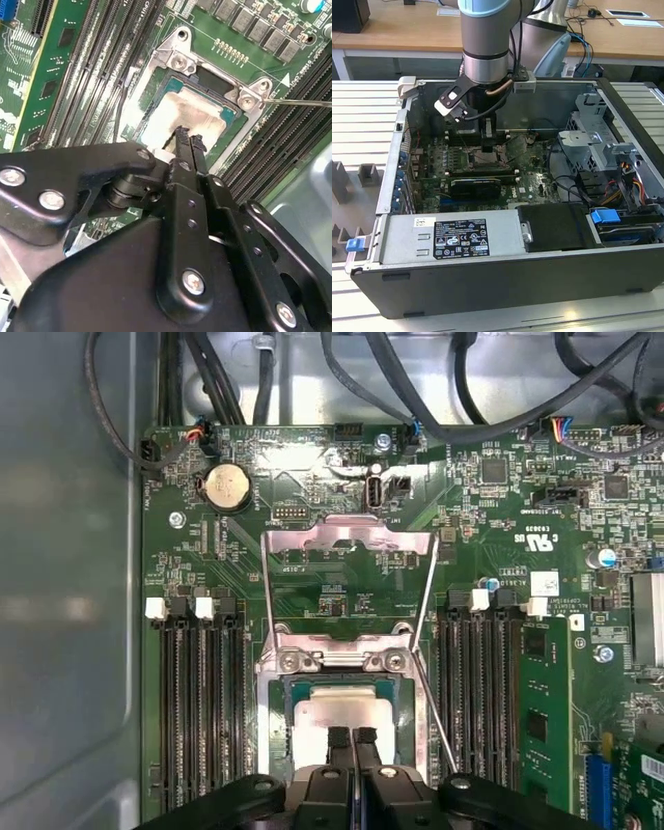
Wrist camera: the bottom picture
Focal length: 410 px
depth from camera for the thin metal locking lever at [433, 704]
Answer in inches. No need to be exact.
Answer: 7 in
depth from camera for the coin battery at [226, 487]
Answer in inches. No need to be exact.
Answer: 7 in
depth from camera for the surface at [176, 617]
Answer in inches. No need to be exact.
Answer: 7 in
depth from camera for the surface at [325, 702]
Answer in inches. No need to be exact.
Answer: 7 in
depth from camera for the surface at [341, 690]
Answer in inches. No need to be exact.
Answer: 7 in
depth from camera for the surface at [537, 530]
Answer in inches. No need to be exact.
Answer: 7 in
